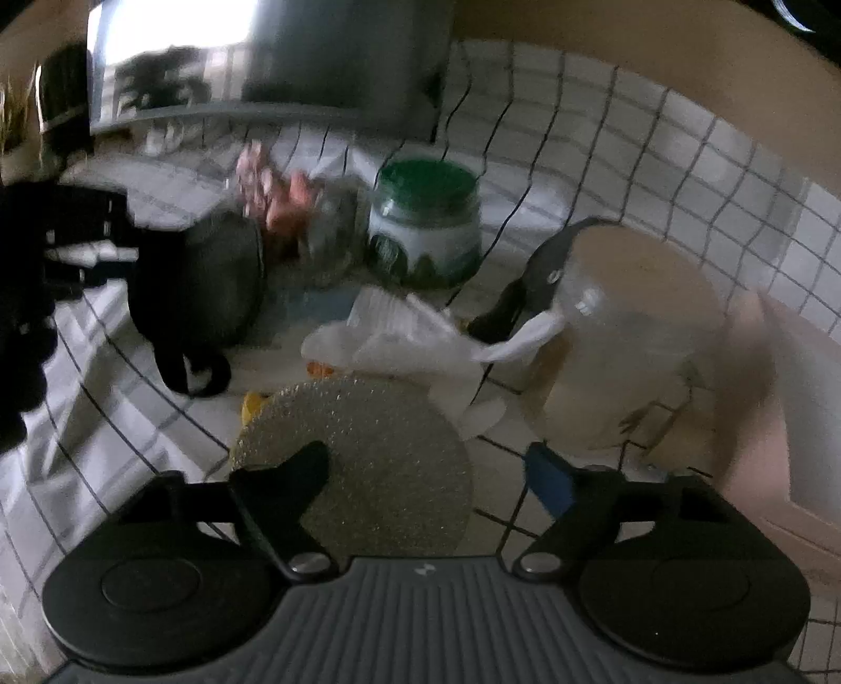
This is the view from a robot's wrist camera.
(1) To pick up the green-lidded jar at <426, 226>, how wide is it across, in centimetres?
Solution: 7.3 cm.
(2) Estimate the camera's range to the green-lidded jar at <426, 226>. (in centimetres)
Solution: 22.6 cm.
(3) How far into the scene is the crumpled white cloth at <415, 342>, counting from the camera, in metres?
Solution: 0.189 m.
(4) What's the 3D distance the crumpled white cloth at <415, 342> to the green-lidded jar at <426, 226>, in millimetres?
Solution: 80 mm.
